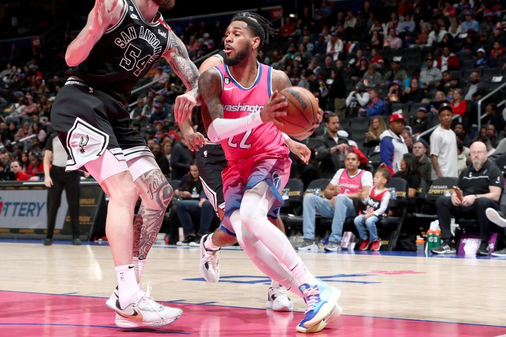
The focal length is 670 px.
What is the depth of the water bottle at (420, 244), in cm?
978.1
